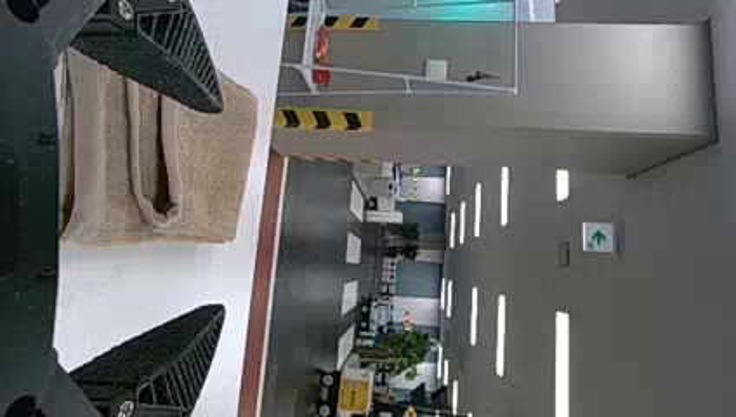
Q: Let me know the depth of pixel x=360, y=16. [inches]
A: Roughly 92.1 inches from the viewpoint.
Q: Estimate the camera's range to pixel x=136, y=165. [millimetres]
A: Roughly 286 millimetres.
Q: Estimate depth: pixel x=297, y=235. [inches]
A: Maybe 146.6 inches.
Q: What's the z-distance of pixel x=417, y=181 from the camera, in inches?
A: About 444.7 inches.
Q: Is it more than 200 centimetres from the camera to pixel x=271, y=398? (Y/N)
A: Y.
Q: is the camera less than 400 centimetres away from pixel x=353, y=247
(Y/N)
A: N.
